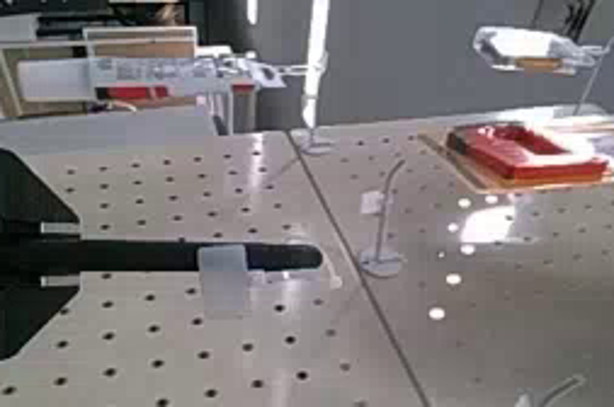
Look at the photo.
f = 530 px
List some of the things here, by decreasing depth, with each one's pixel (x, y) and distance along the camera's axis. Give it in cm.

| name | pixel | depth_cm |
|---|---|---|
| white hook stand | [382, 260] | 41.2 |
| red plastic tray | [515, 151] | 37.6 |

